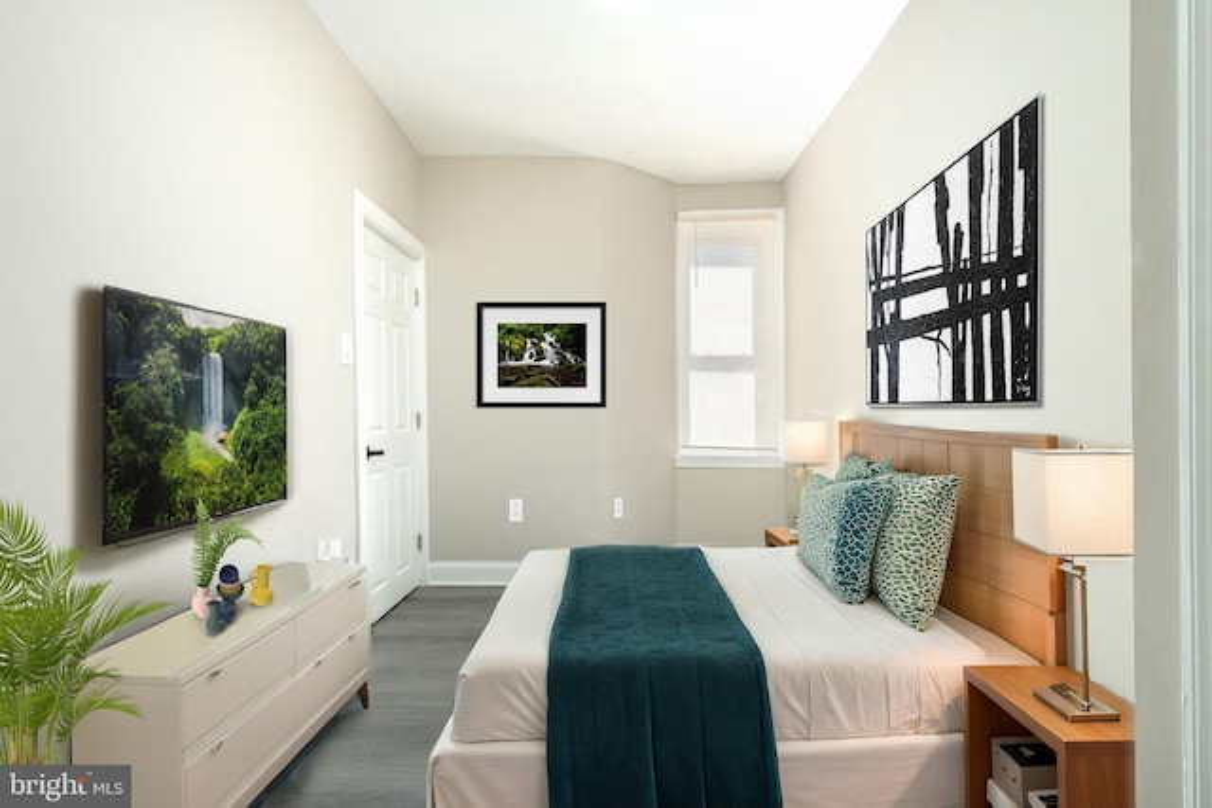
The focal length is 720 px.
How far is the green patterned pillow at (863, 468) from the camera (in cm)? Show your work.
Opposite edges: (834, 475), (893, 468)
Real size ≈ 24.2 cm
Size in the image = √((893 - 834)² + (475 - 468)²) = 59 px
Depth = focal length · real size / size in the image = 720 · 24.2 / 59 = 295.3 cm
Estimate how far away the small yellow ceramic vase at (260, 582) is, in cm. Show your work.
Opposite edges: (262, 563), (261, 607)
Real size ≈ 12.8 cm
Size in the image = √((262 - 261)² + (607 - 563)²) = 44 px
Depth = focal length · real size / size in the image = 720 · 12.8 / 44 = 209.5 cm
